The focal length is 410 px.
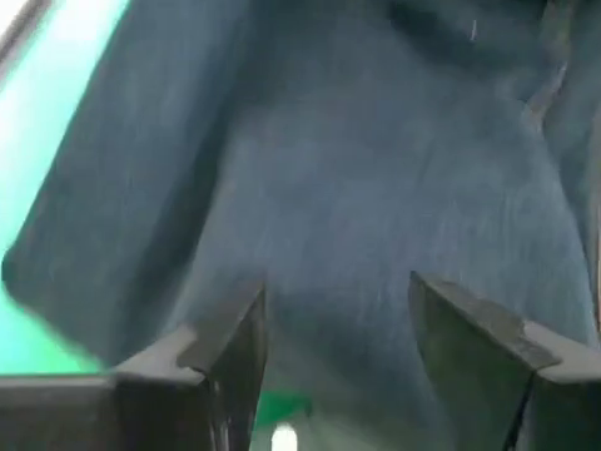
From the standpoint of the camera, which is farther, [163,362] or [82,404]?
[163,362]

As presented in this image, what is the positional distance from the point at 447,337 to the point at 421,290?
0.049ft

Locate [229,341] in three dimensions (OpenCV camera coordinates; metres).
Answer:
(-0.012, 0.019, 0.066)

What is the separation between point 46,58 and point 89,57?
0.087ft

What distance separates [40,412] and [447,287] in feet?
0.26

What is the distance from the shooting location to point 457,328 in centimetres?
7.9

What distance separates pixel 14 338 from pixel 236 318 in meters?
0.19

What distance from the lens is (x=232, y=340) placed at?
6.7cm

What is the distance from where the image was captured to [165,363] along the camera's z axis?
0.06m

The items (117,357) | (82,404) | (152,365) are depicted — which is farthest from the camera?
(117,357)

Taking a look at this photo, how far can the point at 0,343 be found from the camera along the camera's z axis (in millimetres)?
199

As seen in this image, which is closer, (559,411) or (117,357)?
(559,411)

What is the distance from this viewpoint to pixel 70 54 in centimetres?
26.8

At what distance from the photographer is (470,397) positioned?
0.07 meters

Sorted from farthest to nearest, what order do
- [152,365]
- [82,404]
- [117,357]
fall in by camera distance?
[117,357] > [152,365] > [82,404]

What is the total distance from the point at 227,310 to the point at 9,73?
273mm

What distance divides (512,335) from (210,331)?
51 millimetres

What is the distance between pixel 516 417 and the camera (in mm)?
62

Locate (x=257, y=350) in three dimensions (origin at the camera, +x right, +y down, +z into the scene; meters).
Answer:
(-0.009, 0.027, 0.087)

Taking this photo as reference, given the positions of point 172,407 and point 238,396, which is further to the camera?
point 238,396

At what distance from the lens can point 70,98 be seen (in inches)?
10.11

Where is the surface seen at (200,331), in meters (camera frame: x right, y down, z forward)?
(-0.017, 0.018, 0.068)

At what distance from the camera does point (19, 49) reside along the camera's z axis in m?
0.26
